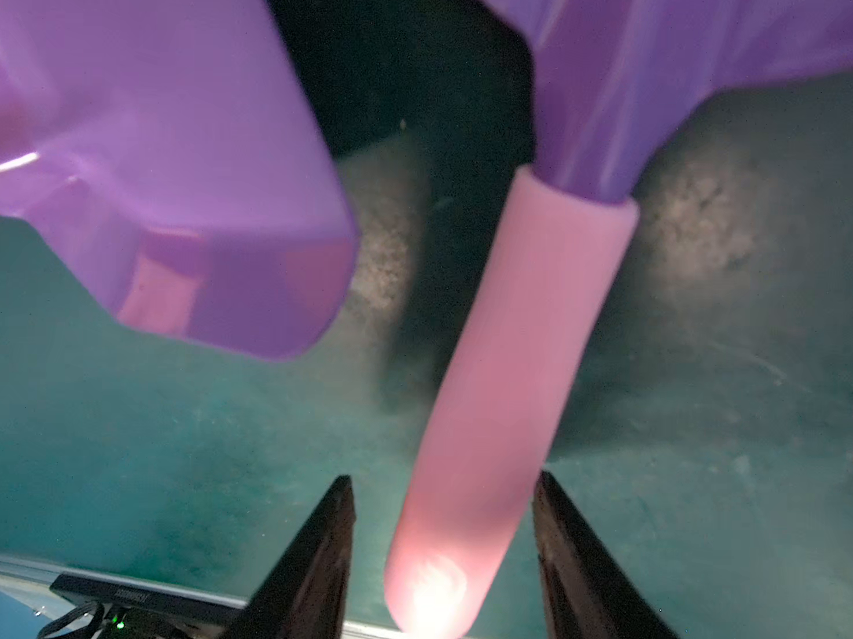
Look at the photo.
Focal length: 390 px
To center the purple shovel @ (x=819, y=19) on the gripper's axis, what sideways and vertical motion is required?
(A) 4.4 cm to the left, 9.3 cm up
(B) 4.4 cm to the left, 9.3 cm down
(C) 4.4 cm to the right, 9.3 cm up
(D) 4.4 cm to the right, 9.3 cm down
C
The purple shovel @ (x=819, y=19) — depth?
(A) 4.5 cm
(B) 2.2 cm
A
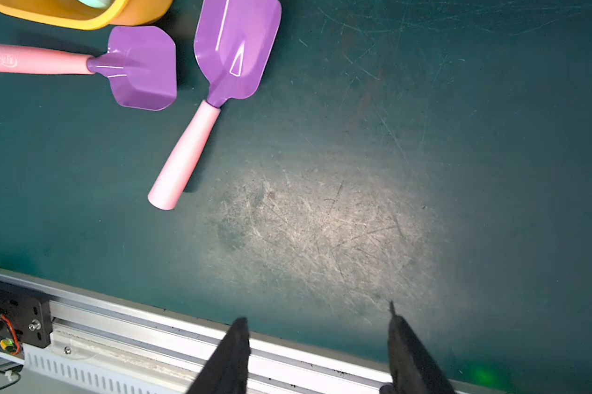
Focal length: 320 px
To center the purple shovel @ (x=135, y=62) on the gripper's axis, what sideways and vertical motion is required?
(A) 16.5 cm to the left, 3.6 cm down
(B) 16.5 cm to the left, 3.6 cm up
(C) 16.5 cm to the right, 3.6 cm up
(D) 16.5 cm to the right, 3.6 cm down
B
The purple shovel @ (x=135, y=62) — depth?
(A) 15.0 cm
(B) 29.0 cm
B
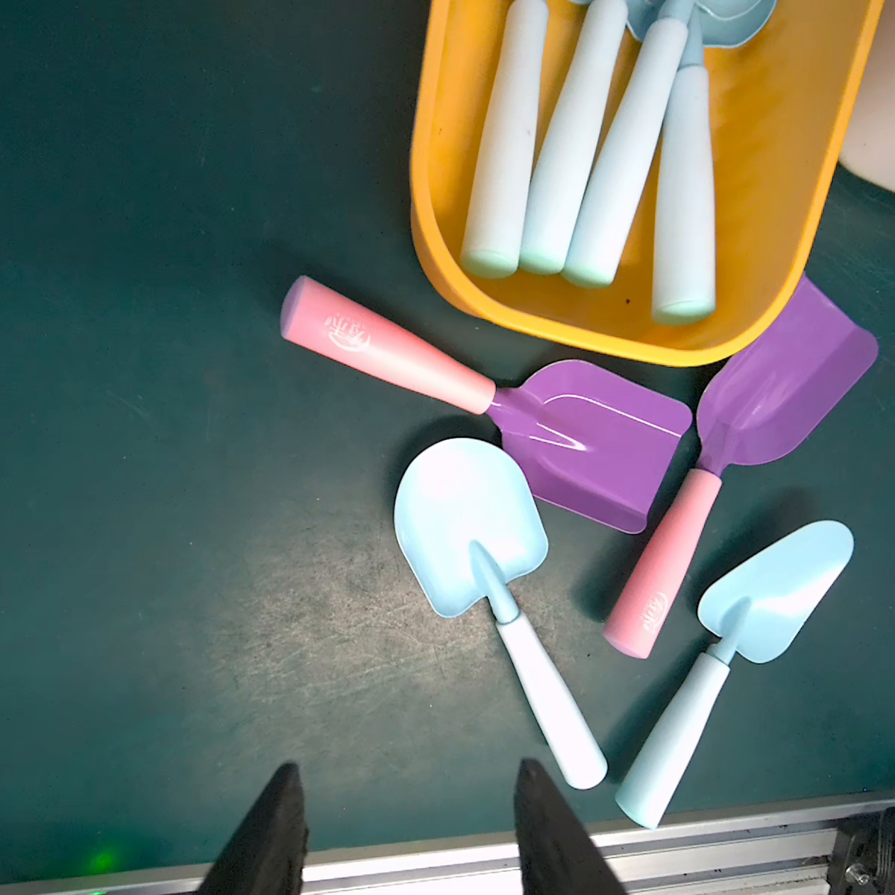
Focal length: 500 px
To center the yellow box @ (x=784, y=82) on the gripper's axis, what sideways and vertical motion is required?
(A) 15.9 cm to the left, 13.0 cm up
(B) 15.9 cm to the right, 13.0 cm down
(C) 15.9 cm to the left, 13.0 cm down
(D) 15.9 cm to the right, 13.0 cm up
D
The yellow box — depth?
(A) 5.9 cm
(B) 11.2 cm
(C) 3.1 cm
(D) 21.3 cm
D
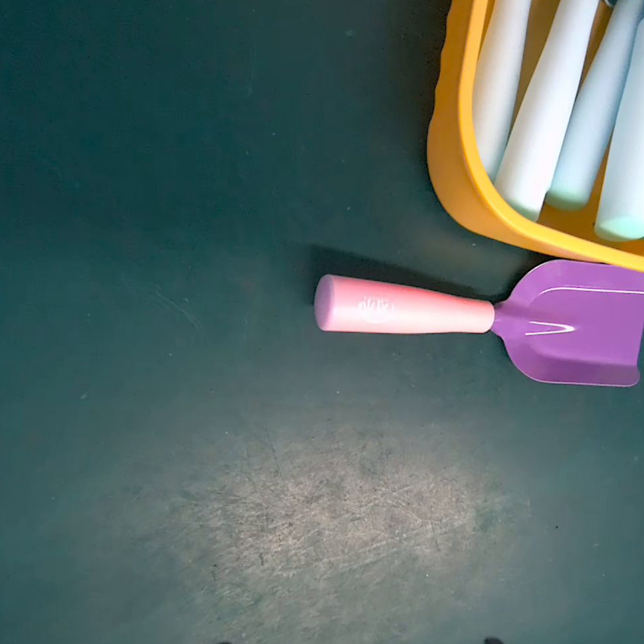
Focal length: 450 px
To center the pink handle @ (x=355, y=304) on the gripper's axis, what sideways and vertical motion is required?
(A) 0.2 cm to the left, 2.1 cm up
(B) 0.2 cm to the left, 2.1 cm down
A
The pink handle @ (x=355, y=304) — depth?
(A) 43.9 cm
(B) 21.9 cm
B
